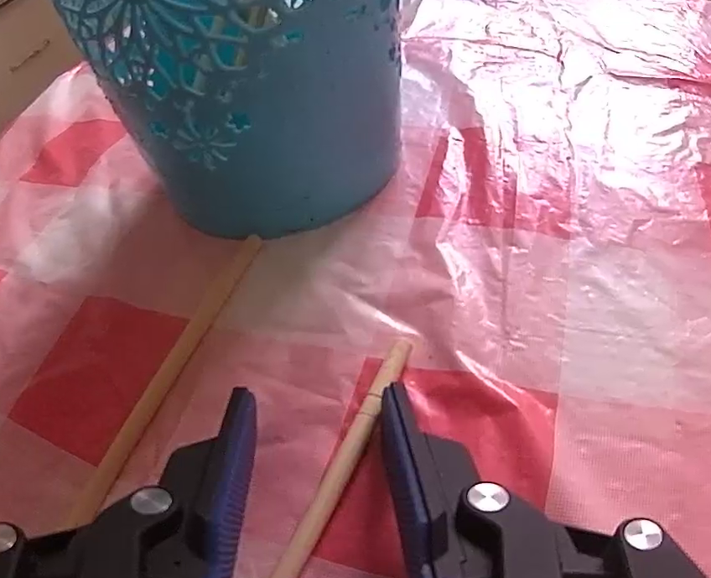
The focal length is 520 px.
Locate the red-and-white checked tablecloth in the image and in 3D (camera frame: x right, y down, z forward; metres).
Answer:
[699, 304], at (0.107, 0.005, 0.134)

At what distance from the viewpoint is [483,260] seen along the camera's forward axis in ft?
0.519

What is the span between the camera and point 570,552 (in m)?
0.072

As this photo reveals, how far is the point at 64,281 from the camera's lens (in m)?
0.180

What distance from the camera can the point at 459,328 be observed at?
14.3cm

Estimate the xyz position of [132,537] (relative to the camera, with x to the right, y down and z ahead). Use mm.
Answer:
(-34, 39, 68)

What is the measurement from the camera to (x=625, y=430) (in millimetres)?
115

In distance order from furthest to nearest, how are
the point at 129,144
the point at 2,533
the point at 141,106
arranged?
the point at 129,144
the point at 141,106
the point at 2,533

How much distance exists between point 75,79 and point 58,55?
111.2 cm

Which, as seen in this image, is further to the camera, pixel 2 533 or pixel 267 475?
pixel 267 475

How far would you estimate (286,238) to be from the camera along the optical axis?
6.99 inches

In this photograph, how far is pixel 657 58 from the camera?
22.5cm

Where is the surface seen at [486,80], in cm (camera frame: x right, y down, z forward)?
(6.3, -9.8, 22.5)

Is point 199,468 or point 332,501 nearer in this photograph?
point 199,468

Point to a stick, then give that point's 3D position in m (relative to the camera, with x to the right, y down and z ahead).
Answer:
[313,514], at (-0.009, 0.053, 0.113)

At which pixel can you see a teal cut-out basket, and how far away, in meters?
(238,36), 0.117 meters

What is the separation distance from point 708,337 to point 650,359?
2.3 centimetres

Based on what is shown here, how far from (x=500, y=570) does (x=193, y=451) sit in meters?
0.062

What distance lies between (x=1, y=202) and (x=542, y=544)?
28.2cm

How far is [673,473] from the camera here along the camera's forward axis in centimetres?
10.5
